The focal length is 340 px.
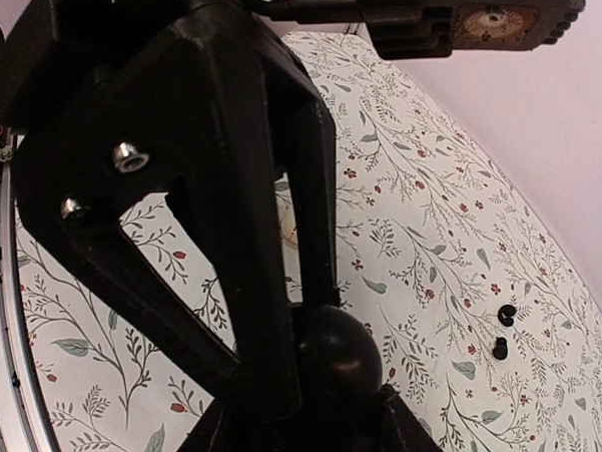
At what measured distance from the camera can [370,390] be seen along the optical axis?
0.245ft

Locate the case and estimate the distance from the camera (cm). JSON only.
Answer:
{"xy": [341, 354], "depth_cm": 7.3}

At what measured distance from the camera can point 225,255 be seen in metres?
0.058

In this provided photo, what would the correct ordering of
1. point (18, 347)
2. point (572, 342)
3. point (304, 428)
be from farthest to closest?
point (572, 342) > point (18, 347) > point (304, 428)

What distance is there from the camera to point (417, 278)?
0.350 m

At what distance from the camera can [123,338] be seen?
23.5cm

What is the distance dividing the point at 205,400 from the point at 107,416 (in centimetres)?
7.8

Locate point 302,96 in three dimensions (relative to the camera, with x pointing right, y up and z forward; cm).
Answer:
(0.0, 3.7, 9.4)

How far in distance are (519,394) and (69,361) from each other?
441mm

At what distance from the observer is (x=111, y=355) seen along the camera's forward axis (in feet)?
0.736

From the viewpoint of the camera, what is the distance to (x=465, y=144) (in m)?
0.555

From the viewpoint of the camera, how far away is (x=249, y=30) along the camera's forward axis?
0.206 feet

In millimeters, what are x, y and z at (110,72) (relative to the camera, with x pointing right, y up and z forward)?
(-35, 28, 51)

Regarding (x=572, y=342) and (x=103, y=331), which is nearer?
(x=103, y=331)

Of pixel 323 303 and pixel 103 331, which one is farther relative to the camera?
pixel 103 331

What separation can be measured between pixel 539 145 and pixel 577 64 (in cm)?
16.3

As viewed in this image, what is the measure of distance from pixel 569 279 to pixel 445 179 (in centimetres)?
27.8

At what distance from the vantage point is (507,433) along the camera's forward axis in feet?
0.870
